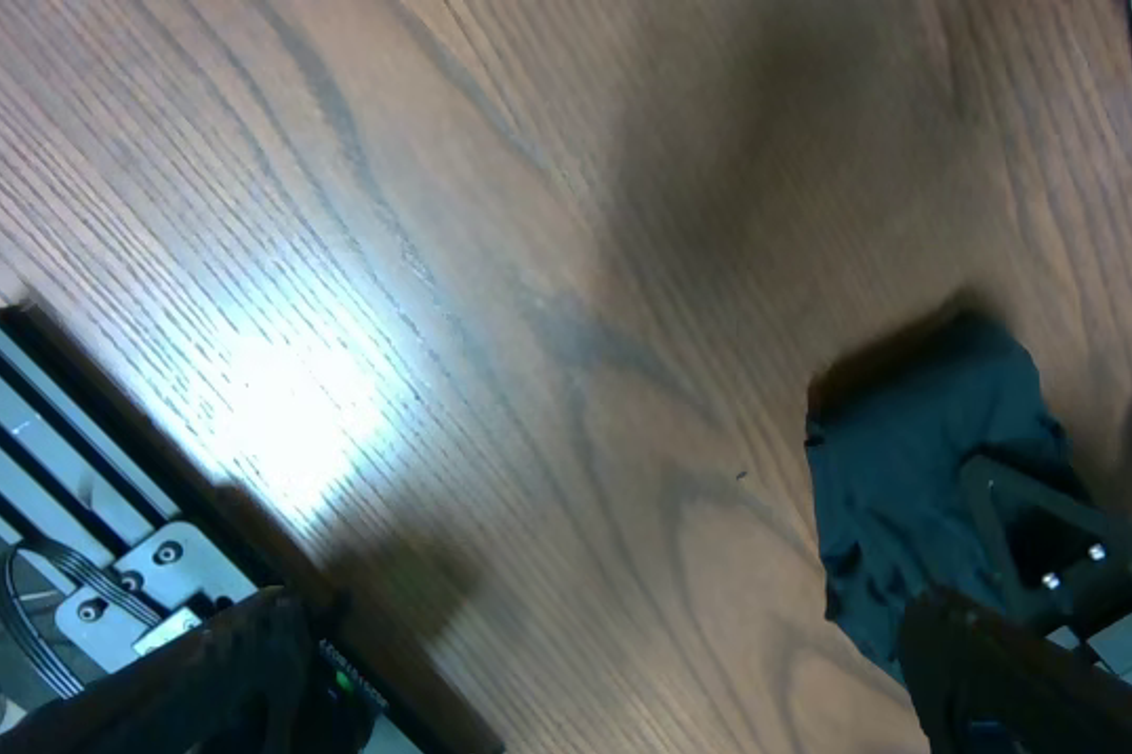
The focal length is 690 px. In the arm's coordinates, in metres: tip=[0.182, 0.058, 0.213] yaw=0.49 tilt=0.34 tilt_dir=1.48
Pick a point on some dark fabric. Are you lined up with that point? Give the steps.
Dark fabric: at (960, 407)
Going straight down, the gripper lands at: (512, 367)
Gap right in the image ≈ 0.208 m
Gap up in the image ≈ -0.019 m
Image right, in the arm's axes = (cos(yaw), sin(yaw)) = (cos(0.49), sin(0.49)) = (0.882, 0.471)
Image up, in the arm's axes = (-sin(yaw), cos(yaw)) = (-0.471, 0.882)
Move = gap right * image right + gap up * image up = 0.208 * (0.882, 0.471) + (-0.019) * (-0.471, 0.882) = (0.192, 0.081) m
Goal = tip + move = (0.182, 0.058) + (0.192, 0.081) = (0.374, 0.139) m
Distance to move = sqrt(0.192^2 + 0.081^2) = 0.208 m
Lined up (within 0.02 m)? 0.208 >= 0.02, so no
